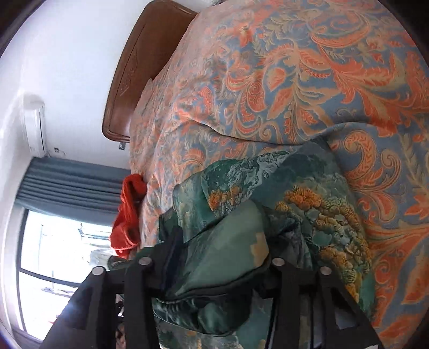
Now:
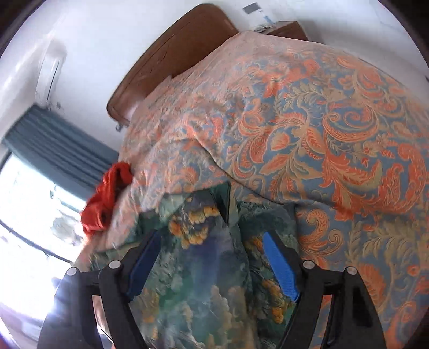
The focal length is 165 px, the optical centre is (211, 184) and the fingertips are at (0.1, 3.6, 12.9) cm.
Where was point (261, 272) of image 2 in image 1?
[314, 238]
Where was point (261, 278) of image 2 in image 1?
[315, 248]
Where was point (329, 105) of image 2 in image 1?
[310, 23]
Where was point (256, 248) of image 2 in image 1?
[296, 206]
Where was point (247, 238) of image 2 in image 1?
[279, 198]
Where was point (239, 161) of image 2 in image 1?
[240, 118]
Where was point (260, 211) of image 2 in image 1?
[285, 157]
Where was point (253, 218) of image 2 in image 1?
[279, 169]
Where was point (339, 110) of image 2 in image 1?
[322, 23]
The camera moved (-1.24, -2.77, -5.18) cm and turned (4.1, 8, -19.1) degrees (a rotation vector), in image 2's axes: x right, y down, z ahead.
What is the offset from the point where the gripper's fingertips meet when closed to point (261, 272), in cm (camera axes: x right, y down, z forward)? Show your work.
Match in image 1: (314, 238)
Lens distortion: too large to triangulate
Estimated depth: about 15.4 cm
Right of the camera: about 5.4 cm
Down from the camera: about 9.5 cm
From the fingertips = (right, down, depth) - fingertips = (5.4, 9.5, 15.4) - (0.1, 3.6, 12.9) = (5.3, 5.9, 2.5) cm
Would closing now pinch that exact spot? no
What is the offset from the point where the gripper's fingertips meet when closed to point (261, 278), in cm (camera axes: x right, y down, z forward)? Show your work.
Match in image 1: (315, 248)
Lens distortion: too large to triangulate
Estimated depth: about 15.0 cm
Right of the camera: about 5.3 cm
Down from the camera: about 10.0 cm
From the fingertips = (right, down, depth) - fingertips = (5.3, 10.0, 15.0) - (0.1, 3.6, 12.9) = (5.2, 6.4, 2.1) cm
Would closing now pinch that exact spot? no
